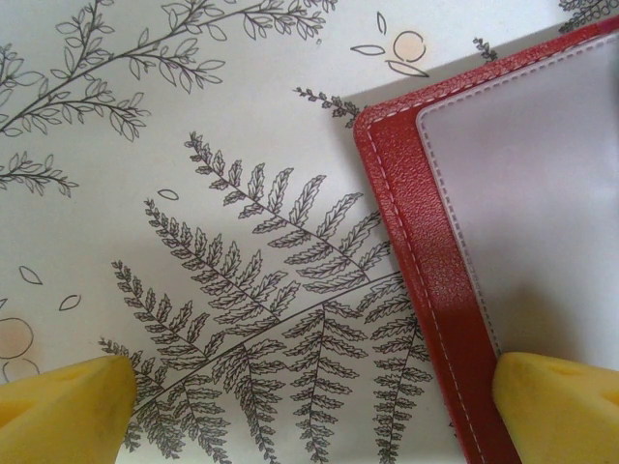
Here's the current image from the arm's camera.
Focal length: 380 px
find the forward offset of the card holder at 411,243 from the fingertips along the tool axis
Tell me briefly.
About 9 mm along the axis.
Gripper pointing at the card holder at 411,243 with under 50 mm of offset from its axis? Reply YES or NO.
YES
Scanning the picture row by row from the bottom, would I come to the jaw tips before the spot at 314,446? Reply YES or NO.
NO.
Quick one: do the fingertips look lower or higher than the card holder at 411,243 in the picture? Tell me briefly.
The fingertips are lower in the picture.
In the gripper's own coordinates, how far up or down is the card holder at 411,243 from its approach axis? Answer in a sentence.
Move the gripper 31 mm up.
